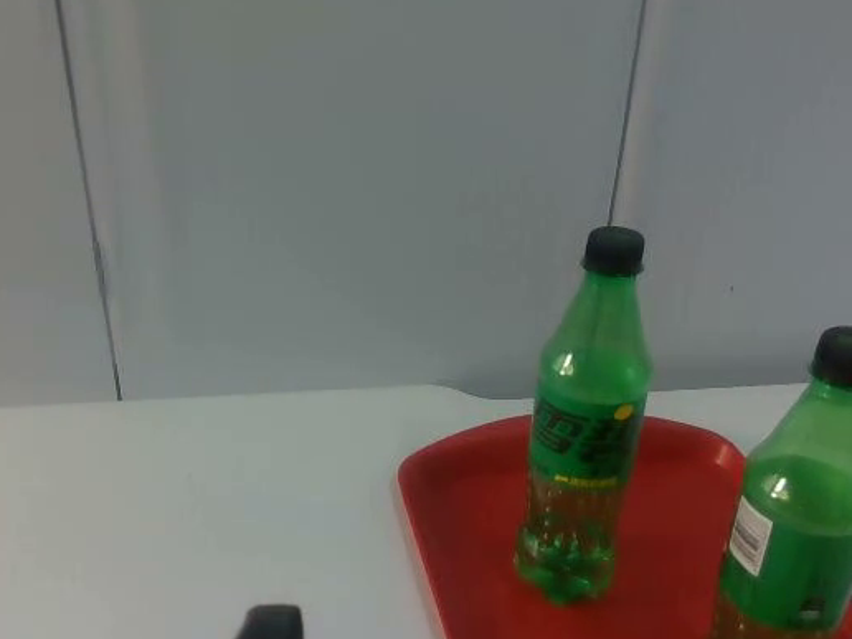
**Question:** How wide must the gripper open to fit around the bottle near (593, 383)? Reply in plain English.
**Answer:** Somewhere near 5.8 cm.

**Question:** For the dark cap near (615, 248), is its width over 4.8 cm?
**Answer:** No

